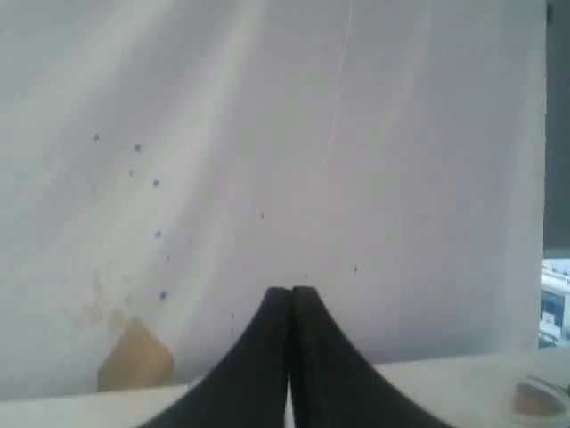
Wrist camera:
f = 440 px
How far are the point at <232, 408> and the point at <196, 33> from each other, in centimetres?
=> ~68.1 centimetres
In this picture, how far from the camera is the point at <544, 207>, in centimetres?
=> ~91.4 centimetres
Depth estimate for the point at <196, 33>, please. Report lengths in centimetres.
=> ~67.3 centimetres
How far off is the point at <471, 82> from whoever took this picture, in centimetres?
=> ~84.3 centimetres
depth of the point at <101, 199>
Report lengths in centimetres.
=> ~64.2 centimetres
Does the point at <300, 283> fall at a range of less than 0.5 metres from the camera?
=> no
